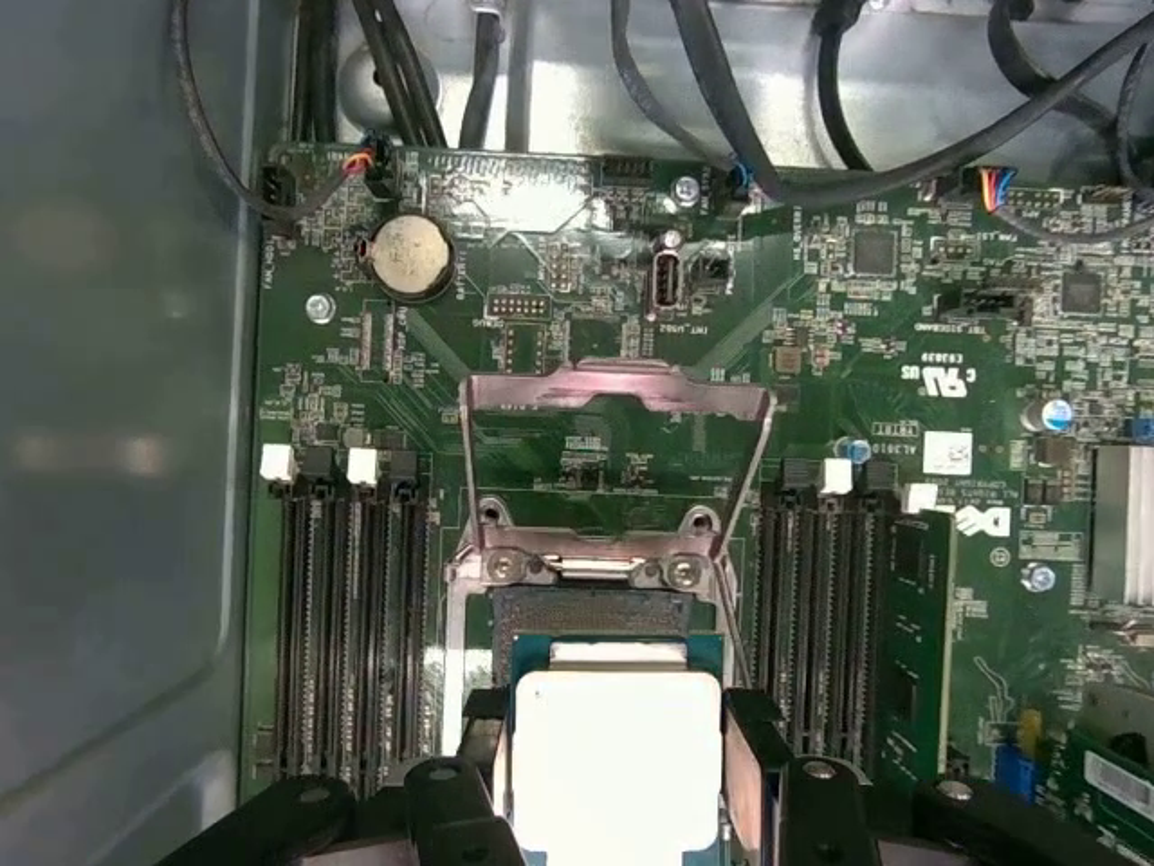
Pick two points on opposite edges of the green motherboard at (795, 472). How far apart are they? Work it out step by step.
Physical size ≈ 21.8 cm
Opposite edges: (264, 472), (1093, 472)
Apparent size = 1093 - 264 = 829 px
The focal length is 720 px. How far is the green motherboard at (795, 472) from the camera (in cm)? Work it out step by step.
Distance = focal length * physical size / apparent size = 720 * 21.8 / 829 = 18.9 cm
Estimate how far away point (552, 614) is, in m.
0.18
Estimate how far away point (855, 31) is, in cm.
20.6
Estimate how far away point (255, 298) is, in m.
0.19
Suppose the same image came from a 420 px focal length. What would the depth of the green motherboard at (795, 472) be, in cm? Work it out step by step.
Distance = focal length * physical size / apparent size = 420 * 21.8 / 829 = 11.0 cm
